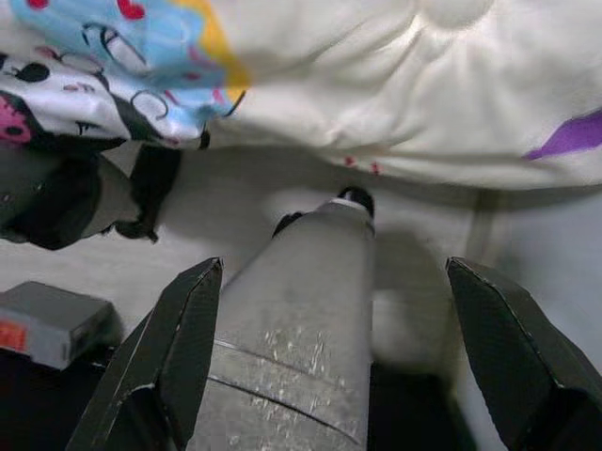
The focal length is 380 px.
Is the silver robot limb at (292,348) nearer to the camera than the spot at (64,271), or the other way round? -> the silver robot limb at (292,348)
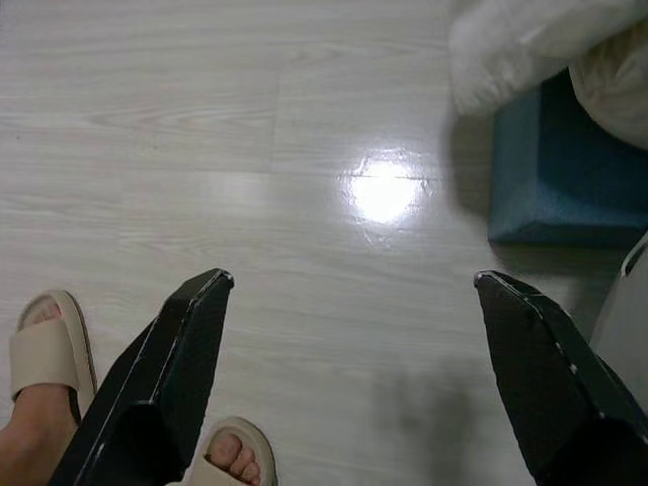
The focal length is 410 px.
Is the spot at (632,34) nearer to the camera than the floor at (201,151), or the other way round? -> the spot at (632,34)
